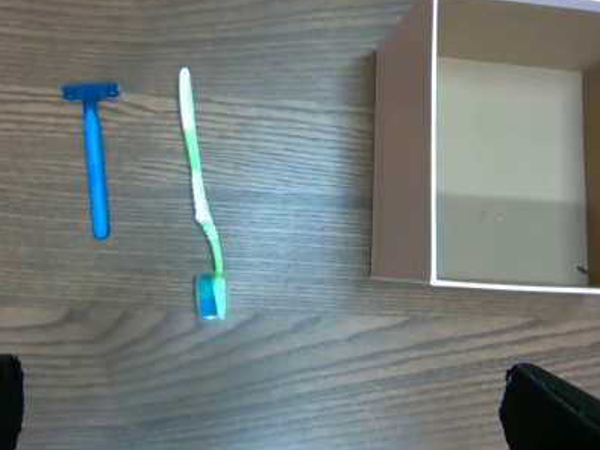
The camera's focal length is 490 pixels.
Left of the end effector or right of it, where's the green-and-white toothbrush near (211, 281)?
Left
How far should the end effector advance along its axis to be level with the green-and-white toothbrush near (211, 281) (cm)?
Approx. 22.3 centimeters
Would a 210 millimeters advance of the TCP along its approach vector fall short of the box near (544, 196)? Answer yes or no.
Yes
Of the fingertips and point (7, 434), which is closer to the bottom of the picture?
Point (7, 434)
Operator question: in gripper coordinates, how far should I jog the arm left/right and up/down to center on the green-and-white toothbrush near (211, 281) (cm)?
Left 3.8 centimeters, then down 13.2 centimeters
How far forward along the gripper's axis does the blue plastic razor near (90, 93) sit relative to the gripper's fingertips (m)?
Approx. 0.288 meters
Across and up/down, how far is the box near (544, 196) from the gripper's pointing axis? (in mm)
Right 230 millimeters, then down 98 millimeters
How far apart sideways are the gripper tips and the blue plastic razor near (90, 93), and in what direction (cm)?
Left 12.8 centimeters
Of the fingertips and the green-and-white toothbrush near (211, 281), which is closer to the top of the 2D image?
The green-and-white toothbrush near (211, 281)
